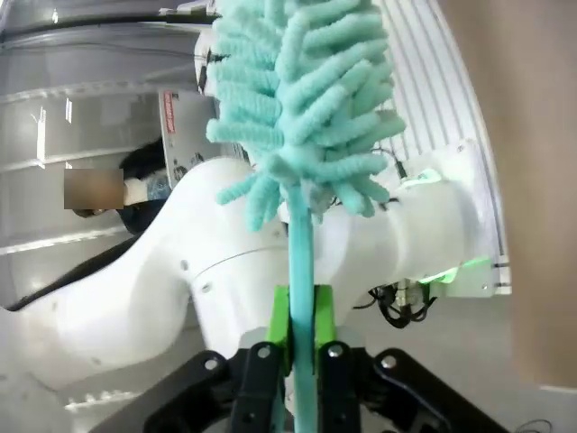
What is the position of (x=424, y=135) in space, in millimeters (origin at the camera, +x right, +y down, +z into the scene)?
(226, -146, 499)

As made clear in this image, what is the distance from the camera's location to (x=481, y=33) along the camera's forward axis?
0.247m

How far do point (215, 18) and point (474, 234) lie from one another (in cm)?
53.5

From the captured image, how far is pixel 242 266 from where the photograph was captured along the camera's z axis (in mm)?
284

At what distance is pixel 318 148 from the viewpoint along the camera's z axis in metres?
0.109

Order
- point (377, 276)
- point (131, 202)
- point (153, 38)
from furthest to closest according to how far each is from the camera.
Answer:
point (153, 38)
point (131, 202)
point (377, 276)

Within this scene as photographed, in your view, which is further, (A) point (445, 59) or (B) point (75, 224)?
(B) point (75, 224)

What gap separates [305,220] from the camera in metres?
0.120

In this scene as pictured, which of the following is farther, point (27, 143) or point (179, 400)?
point (27, 143)

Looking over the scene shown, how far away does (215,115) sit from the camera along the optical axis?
1.068 m

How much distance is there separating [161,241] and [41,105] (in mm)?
2915

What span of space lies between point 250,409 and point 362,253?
0.908 feet

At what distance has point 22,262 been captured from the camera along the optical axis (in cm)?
196.4

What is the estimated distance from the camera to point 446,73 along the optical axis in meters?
0.434

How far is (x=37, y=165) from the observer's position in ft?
6.775

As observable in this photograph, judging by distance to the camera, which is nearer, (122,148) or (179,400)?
(179,400)

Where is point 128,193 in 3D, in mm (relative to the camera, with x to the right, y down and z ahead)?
(-823, -154, 1533)

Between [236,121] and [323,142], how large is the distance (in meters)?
0.034

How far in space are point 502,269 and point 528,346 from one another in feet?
0.602

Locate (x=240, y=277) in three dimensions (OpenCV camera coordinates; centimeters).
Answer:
(-4.3, 4.8, 28.3)

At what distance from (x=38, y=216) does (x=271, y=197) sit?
276.5 centimetres

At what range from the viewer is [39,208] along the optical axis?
81.01 inches

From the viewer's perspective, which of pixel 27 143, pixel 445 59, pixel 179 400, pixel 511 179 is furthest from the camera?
pixel 27 143
